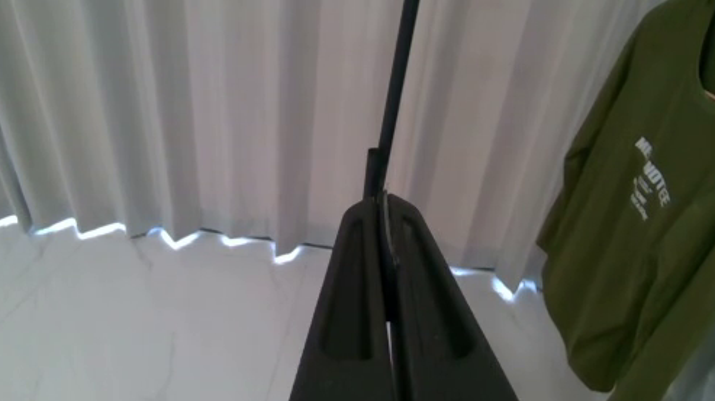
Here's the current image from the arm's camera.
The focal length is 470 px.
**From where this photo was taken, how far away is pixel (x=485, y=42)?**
Around 136.1 centimetres.

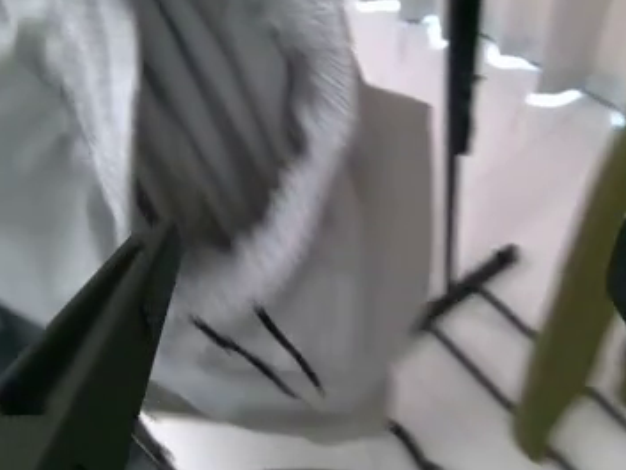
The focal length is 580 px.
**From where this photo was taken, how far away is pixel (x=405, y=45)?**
Around 182.5 centimetres.

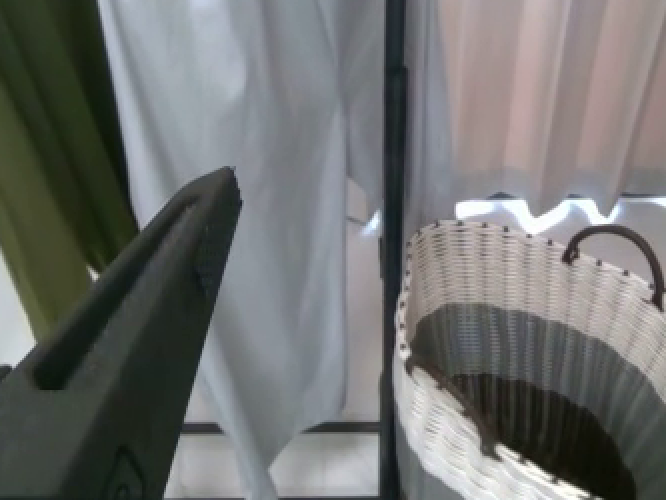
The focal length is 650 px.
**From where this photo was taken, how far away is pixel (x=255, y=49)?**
Around 54.6 centimetres.

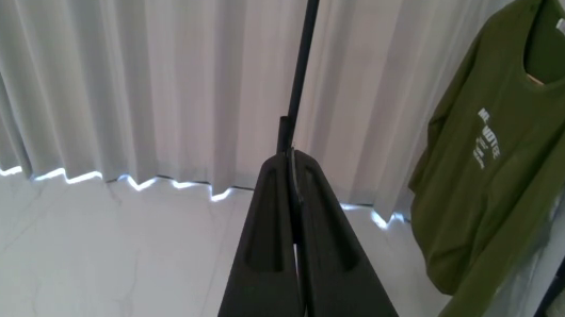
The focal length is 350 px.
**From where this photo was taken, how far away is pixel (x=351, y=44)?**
Around 138.1 centimetres.

